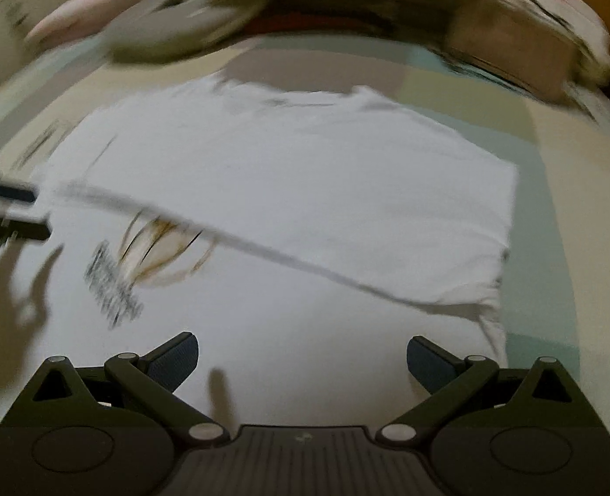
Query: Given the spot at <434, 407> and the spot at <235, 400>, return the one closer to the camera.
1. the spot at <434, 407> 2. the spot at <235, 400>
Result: 1. the spot at <434, 407>
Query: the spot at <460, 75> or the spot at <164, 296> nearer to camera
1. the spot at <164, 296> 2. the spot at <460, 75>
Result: 1. the spot at <164, 296>
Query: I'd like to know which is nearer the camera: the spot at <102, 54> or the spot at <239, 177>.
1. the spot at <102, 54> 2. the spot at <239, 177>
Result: 2. the spot at <239, 177>
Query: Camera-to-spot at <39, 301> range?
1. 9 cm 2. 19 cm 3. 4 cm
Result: 2. 19 cm
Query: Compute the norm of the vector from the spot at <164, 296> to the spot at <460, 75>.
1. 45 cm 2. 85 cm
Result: 1. 45 cm
